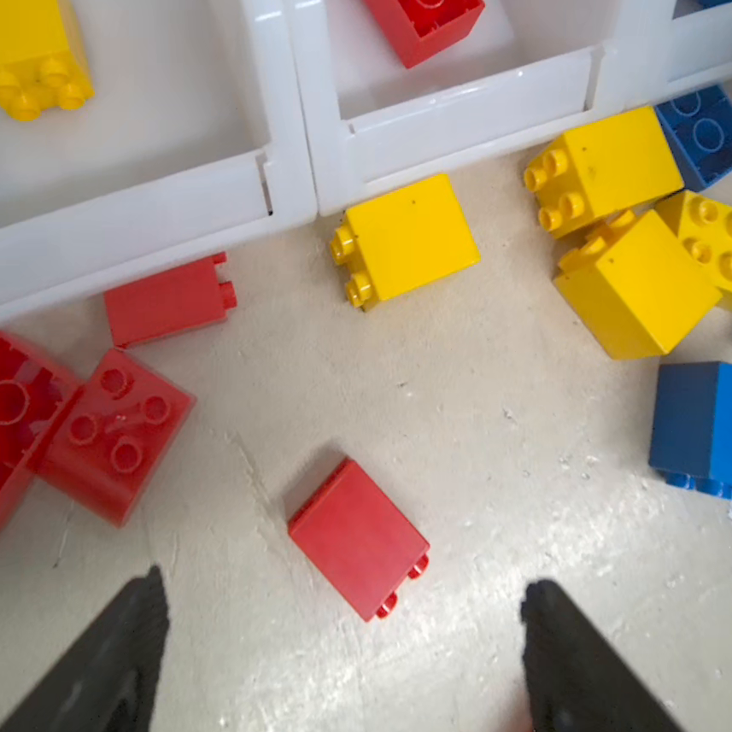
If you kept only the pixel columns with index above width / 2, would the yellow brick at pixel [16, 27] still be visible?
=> no
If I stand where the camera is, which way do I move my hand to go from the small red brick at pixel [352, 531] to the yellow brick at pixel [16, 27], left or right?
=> left
